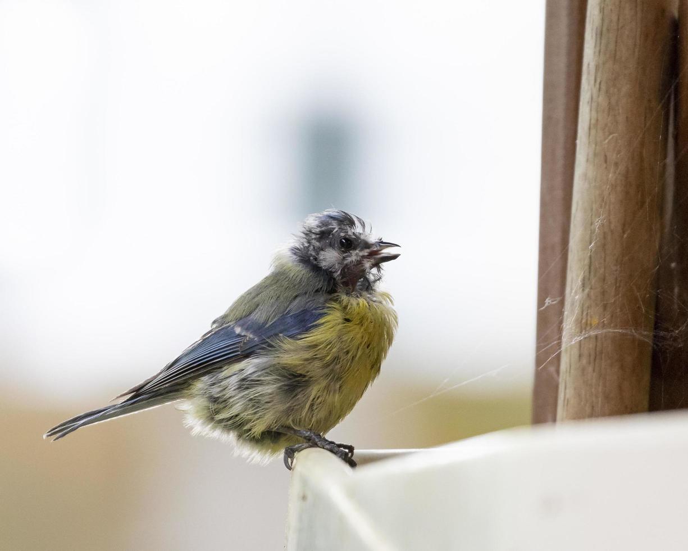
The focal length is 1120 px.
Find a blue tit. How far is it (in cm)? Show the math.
Pixel: (283, 349)
Endpoints: (55, 438), (396, 256)
Span in pixels = sqrt((396 - 55)**2 + (438 - 256)**2) = 387 px
Real span ~ 11.2 cm
Distance = focal length * real span / span in pixels = 1120 * 11.2 / 387 = 32.4 cm
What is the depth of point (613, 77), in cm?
24.6
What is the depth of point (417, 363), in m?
0.392
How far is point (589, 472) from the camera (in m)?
0.173
